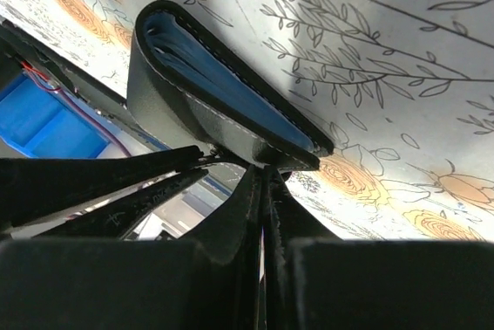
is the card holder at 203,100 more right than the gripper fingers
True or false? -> False.
